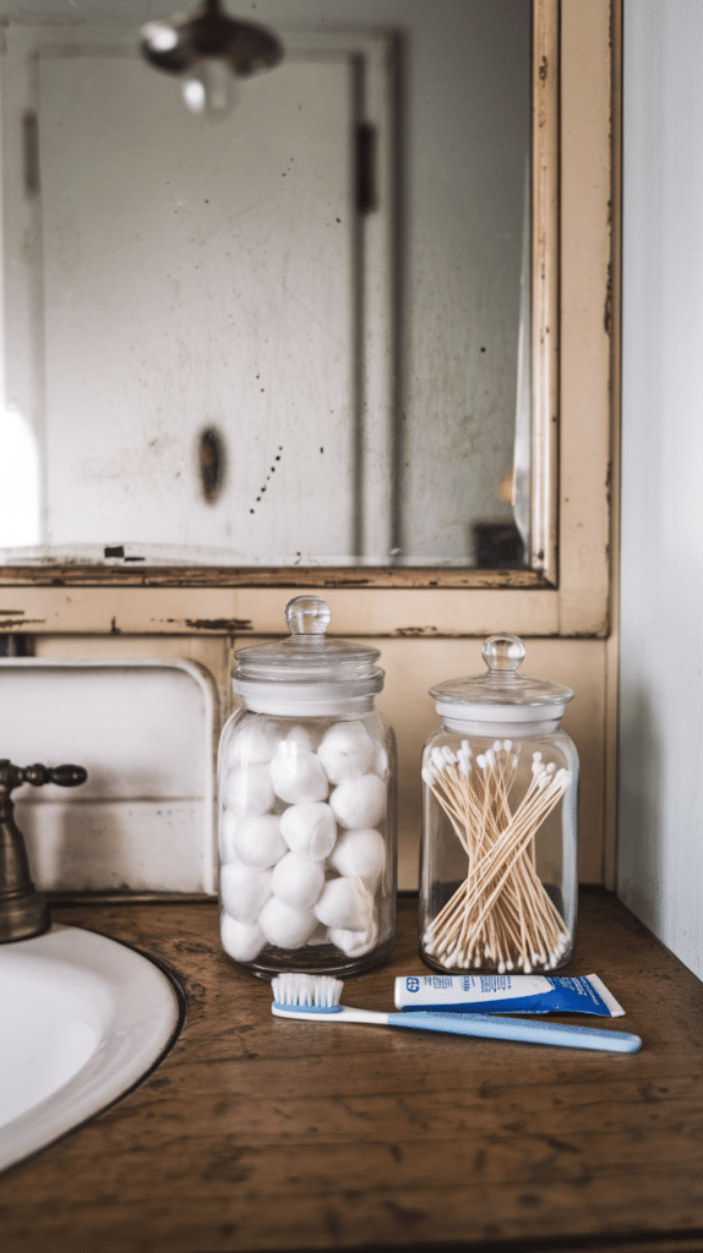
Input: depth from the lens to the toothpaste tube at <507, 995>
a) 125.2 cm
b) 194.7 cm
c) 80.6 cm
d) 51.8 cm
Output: d
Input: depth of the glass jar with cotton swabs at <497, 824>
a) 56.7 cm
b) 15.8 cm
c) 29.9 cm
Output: a
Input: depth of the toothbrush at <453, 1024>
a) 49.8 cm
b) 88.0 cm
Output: a
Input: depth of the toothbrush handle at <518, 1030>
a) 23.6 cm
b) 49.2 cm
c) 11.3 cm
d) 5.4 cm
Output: b
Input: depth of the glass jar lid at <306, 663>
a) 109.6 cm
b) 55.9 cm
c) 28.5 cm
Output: b
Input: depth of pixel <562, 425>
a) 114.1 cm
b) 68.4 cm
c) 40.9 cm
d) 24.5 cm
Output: b
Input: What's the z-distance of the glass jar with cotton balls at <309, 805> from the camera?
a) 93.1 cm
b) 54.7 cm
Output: b
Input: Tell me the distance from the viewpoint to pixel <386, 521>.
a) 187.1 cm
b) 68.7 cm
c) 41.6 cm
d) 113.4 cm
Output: b
